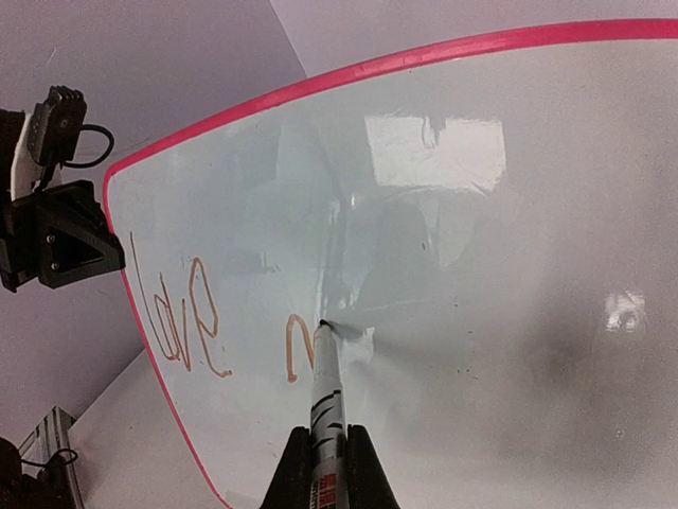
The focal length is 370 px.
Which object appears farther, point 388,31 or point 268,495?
point 388,31

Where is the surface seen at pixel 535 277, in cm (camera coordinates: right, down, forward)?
(6.5, 0.7, 10.5)

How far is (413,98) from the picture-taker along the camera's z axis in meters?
0.11

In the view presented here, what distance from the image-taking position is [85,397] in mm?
504

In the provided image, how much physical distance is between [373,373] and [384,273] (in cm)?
4.5

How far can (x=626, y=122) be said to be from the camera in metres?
0.08

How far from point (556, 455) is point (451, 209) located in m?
0.11

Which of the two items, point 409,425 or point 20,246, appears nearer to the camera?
point 409,425

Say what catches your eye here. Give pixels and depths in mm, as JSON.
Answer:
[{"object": "white marker", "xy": [326, 408], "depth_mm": 100}, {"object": "partial letter", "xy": [289, 340], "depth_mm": 163}]

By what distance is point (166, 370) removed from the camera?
22.9 cm

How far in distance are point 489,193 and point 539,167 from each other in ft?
0.06

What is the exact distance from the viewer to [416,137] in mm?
110

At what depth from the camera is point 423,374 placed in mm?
134

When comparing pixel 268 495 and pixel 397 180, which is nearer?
pixel 268 495

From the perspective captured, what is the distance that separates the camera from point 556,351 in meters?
0.11

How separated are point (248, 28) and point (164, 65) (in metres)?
0.17

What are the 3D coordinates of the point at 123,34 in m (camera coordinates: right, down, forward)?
(-0.310, -0.328, 0.412)

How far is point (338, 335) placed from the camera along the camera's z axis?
148 millimetres
